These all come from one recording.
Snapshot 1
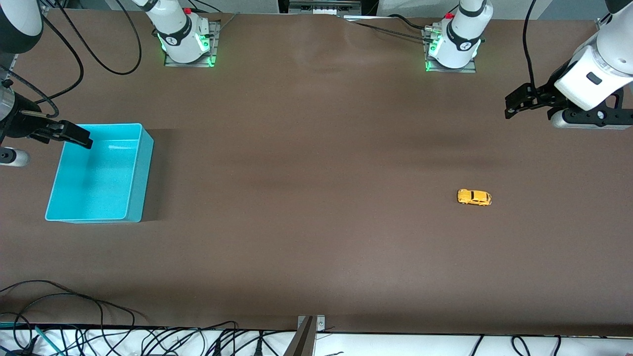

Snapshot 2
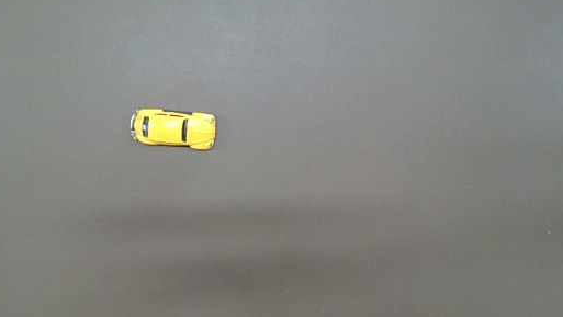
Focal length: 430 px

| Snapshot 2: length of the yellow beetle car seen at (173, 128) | 0.114 meters. |
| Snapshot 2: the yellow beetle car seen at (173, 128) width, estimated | 0.043 meters. |
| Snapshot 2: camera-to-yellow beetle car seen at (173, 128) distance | 0.548 meters. |
